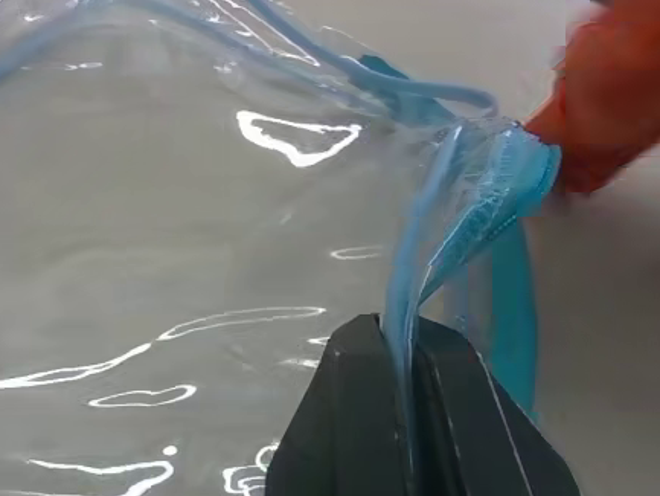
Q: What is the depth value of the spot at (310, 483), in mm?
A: 60 millimeters
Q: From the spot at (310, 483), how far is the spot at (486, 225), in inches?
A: 2.0 inches
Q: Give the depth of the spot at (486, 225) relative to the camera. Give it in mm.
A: 95 millimeters
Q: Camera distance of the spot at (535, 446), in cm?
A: 6.2 centimeters
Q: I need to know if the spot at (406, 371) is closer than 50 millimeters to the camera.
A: No
